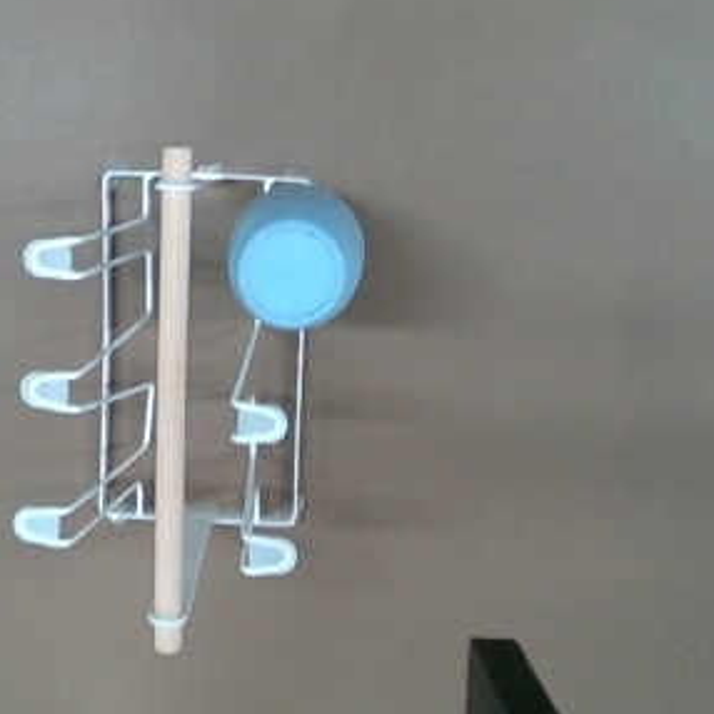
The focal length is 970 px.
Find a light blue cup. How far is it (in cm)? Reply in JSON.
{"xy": [298, 258], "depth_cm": 46.2}
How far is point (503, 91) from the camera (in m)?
0.597
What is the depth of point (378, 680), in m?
0.668
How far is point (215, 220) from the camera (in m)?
0.622
